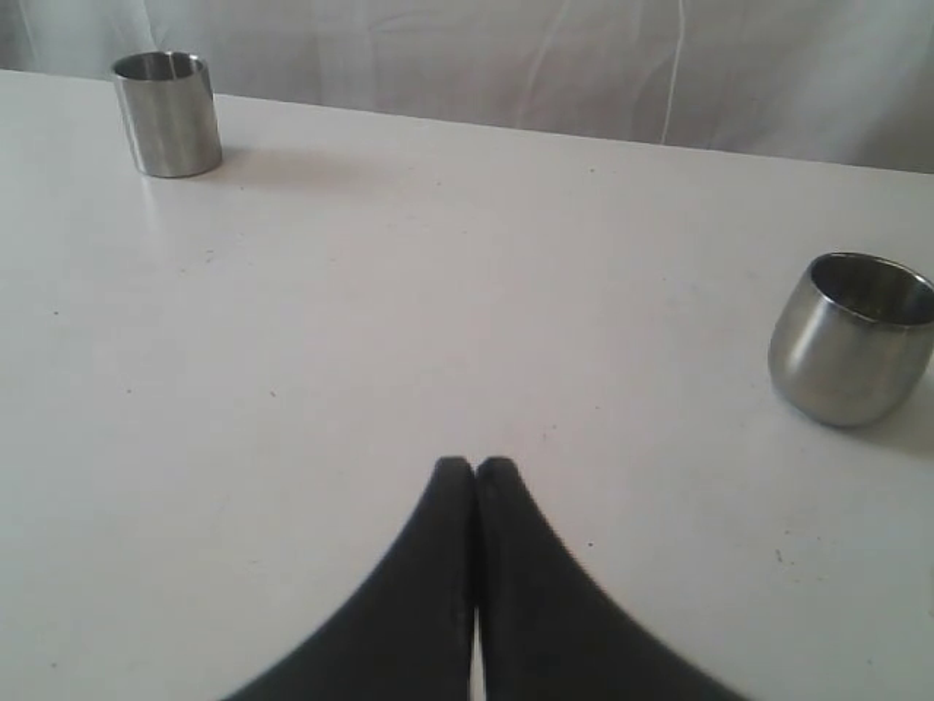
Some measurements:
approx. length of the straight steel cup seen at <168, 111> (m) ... 0.11
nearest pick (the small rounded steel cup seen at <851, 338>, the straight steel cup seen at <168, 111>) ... small rounded steel cup
